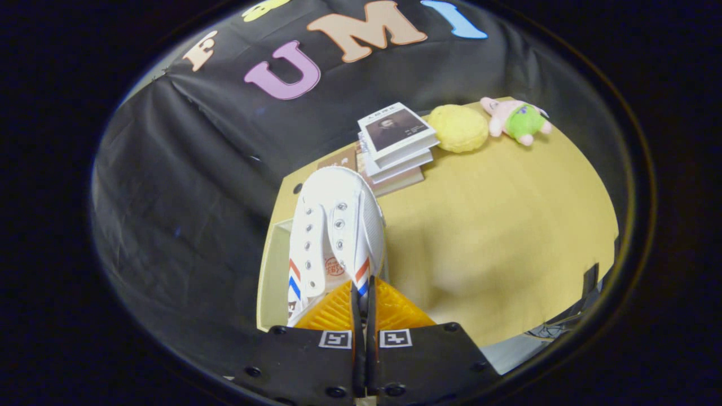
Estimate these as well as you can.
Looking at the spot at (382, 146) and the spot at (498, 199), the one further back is the spot at (382, 146).
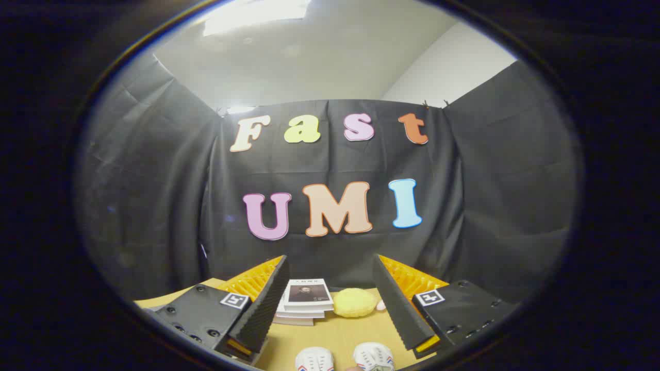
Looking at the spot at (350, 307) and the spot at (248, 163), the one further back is the spot at (248, 163).
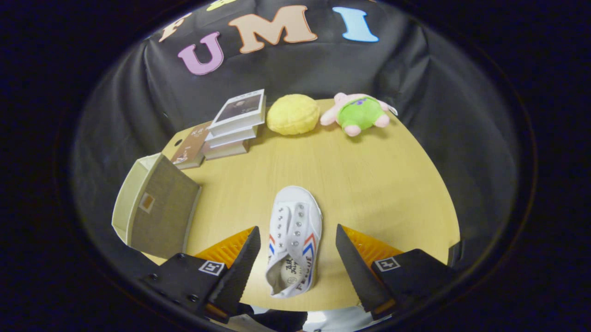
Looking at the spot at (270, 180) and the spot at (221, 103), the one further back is the spot at (221, 103).
